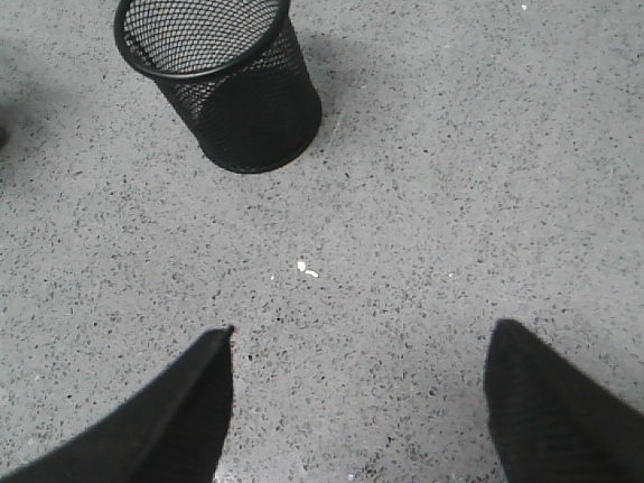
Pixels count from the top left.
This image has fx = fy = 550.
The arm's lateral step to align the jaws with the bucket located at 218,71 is 0.064 m left.
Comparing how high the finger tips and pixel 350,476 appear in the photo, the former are higher.
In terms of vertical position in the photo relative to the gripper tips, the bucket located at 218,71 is further up.
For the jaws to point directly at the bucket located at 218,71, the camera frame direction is up.
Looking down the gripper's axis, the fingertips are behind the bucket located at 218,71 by 0.163 m.
